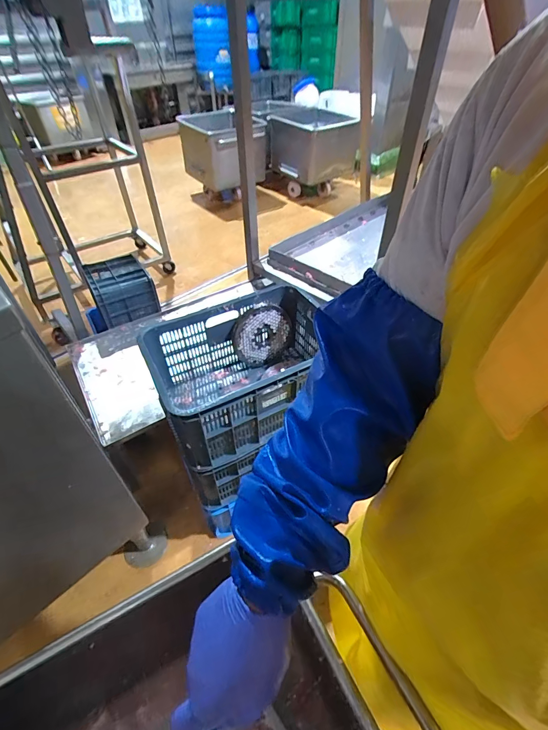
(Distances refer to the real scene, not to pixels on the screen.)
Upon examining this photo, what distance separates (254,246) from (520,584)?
1.781 meters

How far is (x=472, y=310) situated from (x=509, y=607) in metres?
0.183

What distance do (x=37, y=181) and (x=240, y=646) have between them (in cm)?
216.4

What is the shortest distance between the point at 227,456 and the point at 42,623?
749 mm

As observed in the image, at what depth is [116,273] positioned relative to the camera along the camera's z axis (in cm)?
164.2

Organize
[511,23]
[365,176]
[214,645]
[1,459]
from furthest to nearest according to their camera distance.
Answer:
1. [365,176]
2. [511,23]
3. [1,459]
4. [214,645]

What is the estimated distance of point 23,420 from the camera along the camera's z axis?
662mm

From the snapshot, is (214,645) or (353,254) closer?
(214,645)

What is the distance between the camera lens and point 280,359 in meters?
1.245

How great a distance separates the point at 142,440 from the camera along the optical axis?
142.6 centimetres

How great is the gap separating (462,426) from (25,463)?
80.2 cm

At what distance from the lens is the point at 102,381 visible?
56.05 inches

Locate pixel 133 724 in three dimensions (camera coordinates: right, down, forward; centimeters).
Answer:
(-31.5, 80.4, 78.7)

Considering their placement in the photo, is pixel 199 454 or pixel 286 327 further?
pixel 286 327

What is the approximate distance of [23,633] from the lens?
98.8cm

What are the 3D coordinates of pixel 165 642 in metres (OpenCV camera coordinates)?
(-0.238, 0.608, 0.770)

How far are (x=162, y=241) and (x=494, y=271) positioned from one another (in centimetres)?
255.5

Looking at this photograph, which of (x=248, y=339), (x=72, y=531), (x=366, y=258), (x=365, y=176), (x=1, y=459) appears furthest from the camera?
(x=365, y=176)

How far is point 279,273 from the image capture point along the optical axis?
175.6cm

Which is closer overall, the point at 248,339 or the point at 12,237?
the point at 248,339

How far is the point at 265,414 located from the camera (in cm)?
92.9

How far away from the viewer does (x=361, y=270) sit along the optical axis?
178.9 centimetres

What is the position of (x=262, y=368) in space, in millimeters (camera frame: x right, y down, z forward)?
(-38, 12, 1217)
